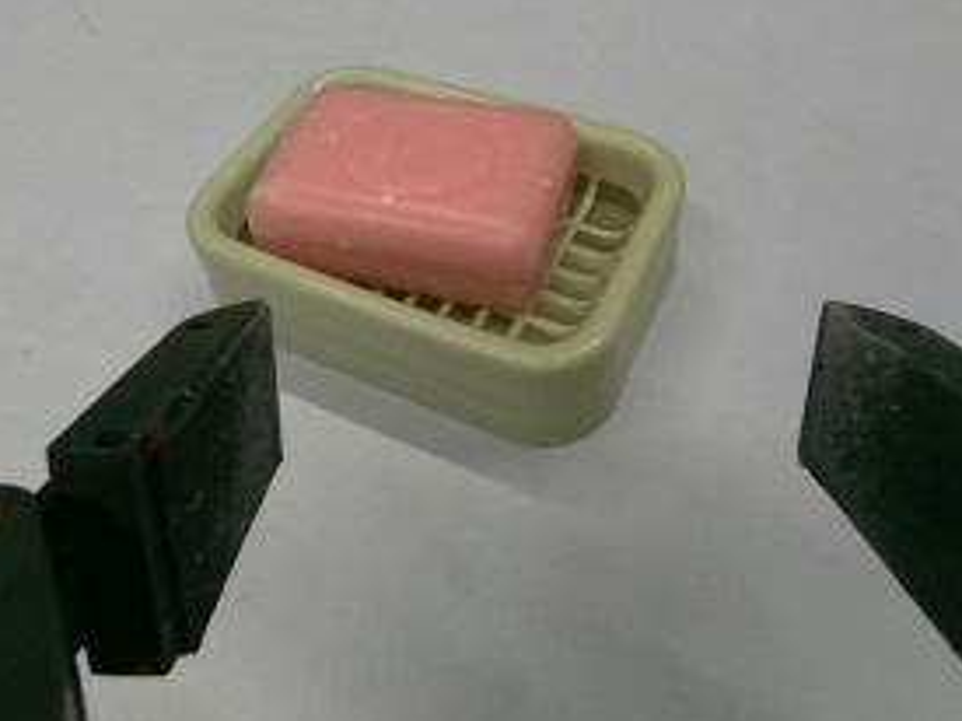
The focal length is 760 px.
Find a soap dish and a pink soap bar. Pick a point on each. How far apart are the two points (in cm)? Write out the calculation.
Soap dish: pixel (522, 372), depth ~ 17.1 cm
Pink soap bar: pixel (411, 190), depth ~ 18.6 cm
Offset in the image plane ~ 5.1 cm
Depth offset = 18.6 - 17.1 = 1.5 cm
Straight-line distance = sqrt(offset in the image plane**2 + depth offset**2) = sqrt(5.1**2 + 1.5**2) = 5.3 cm
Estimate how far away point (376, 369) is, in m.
0.199
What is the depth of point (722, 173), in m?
0.244
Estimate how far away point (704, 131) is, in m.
0.256
